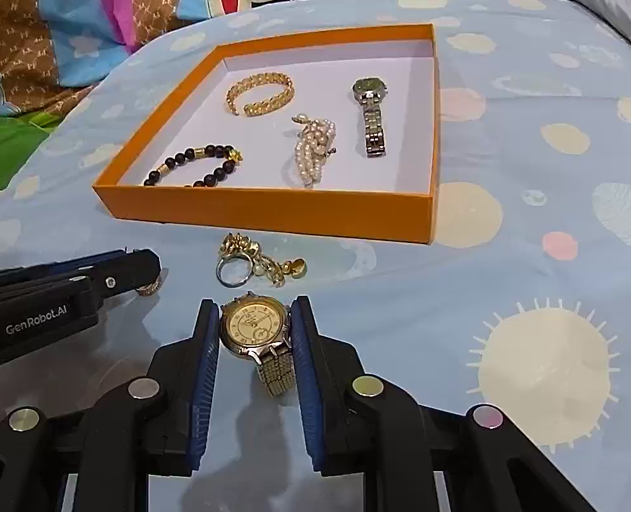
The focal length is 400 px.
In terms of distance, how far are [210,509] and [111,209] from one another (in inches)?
7.86

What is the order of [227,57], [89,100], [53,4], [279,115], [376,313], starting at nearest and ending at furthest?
[376,313], [279,115], [227,57], [89,100], [53,4]

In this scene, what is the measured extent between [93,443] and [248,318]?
0.220 ft

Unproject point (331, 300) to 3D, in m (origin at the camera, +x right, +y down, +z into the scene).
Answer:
(0.008, 0.020, 0.180)

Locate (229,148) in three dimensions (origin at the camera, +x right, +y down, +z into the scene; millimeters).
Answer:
(-58, -74, 262)

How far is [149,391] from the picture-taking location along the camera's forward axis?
0.076 m

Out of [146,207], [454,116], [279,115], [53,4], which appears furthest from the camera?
[53,4]

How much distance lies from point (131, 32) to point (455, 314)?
0.718m

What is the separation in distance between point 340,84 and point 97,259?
22.6 cm

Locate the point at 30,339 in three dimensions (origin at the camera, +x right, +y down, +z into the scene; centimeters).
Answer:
(-9.0, 3.0, 10.2)

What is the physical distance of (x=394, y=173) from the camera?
22.3 centimetres

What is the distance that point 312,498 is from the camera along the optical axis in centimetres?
12.8

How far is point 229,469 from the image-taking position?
140 mm

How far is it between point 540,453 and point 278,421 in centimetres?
10.8

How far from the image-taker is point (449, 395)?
0.143 m

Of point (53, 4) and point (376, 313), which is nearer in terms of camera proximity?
point (376, 313)

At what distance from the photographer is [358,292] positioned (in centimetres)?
18.0

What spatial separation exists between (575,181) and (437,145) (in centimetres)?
8.8

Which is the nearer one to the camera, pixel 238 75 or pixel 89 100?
pixel 238 75

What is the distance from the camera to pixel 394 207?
0.174 m

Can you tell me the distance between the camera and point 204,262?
0.210m

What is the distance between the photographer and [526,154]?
0.698 feet

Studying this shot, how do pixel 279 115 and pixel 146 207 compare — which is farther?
pixel 279 115
